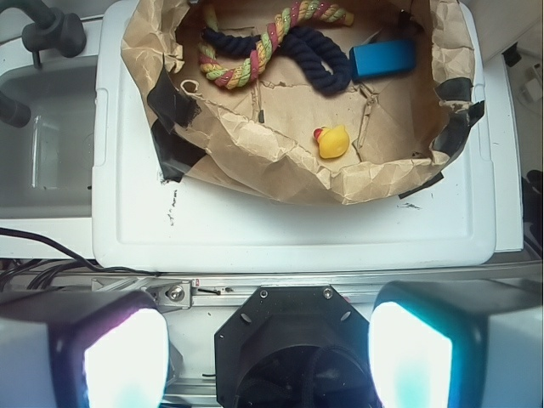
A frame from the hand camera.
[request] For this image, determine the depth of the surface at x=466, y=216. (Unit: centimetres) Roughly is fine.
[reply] 28
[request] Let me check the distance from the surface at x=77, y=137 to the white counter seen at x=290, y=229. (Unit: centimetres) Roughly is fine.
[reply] 27
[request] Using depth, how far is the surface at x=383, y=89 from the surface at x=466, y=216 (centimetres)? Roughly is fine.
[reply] 16
